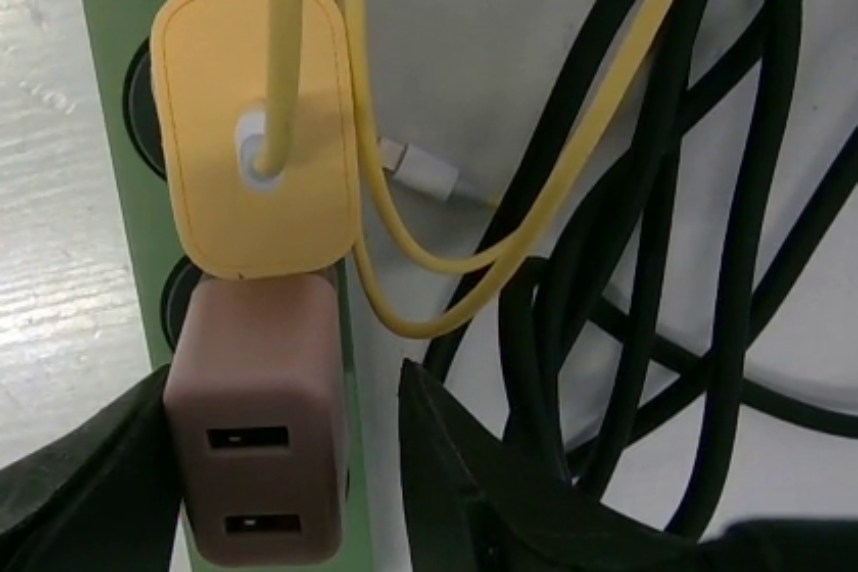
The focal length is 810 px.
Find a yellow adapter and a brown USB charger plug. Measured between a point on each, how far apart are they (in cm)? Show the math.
Yellow adapter: at (248, 227), depth ≈ 12.2 cm
Brown USB charger plug: at (256, 380), depth ≈ 11.9 cm
Difference in the image plane ≈ 2.3 cm
Depth difference = 12.2 - 11.9 = 0.3 cm
Straight-line distance = √(difference in the image plane² + depth difference²) = √(2.3² + 0.3²) = 2.3 cm
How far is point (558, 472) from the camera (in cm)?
18.3
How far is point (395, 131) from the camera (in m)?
0.193
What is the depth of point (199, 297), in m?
0.136
